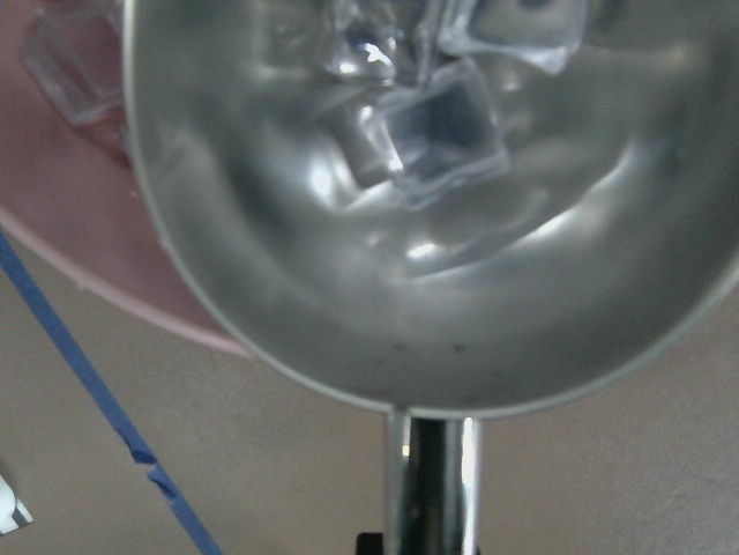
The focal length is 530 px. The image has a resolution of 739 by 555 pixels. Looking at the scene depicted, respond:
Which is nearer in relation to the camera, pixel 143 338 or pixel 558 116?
pixel 558 116

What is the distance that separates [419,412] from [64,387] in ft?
0.688

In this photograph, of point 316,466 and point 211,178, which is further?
point 316,466

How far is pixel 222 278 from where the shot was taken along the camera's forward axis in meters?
0.095

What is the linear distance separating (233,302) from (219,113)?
0.035 meters

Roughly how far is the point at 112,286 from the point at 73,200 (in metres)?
0.026

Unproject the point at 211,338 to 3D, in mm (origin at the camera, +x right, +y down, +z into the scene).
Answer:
(-33, 13, 112)

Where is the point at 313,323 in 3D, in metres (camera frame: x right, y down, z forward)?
(-0.011, 0.009, 0.099)

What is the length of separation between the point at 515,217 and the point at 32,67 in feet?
0.389

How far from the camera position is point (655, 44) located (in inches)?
3.72

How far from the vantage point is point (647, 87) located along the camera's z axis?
0.096 m

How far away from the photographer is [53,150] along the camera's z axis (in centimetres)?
12.5

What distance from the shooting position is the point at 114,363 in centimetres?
23.0

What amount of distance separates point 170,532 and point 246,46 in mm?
238

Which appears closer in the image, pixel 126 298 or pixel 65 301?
pixel 126 298

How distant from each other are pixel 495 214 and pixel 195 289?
0.058m

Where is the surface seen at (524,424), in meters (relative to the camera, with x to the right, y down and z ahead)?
(0.061, 0.059, 0.211)

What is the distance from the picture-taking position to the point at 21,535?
271mm

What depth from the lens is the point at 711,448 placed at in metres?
0.202

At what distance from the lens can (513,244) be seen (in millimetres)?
105

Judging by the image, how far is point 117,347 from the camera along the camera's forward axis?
227mm
